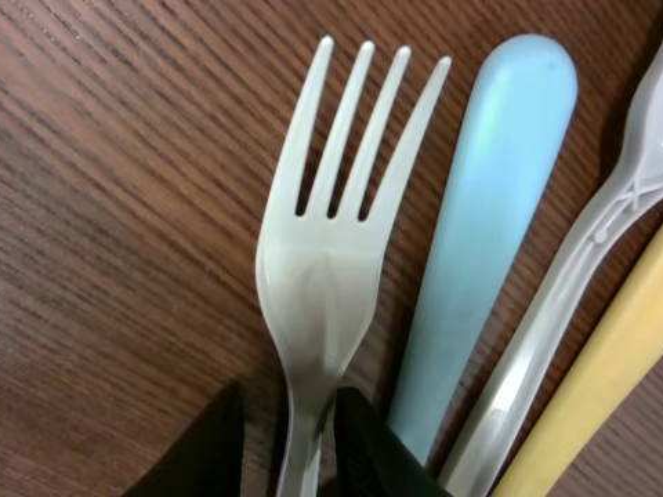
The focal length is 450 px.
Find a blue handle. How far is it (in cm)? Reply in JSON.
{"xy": [521, 104], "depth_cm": 8.7}
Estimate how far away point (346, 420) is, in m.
0.079
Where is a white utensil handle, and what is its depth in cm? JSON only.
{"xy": [619, 205], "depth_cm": 9.8}
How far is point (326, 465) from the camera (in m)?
0.106
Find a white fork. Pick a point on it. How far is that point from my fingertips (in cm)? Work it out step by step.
Where the fingertips would meet: pixel (289, 408), depth: about 9.5 cm
White fork: pixel (318, 250), depth: about 9.0 cm
Ahead = object depth - fingertip depth = 9.0 - 9.5 = -0.5 cm
Right of the fingertips: about 0.6 cm
Down from the fingertips: about -3.4 cm
Total distance = sqrt(ahead^2 + right^2 + down^2) = sqrt((-0.5)^2 + 0.6^2 + (-3.4)^2) = 3.5 cm
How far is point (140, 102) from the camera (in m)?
0.084
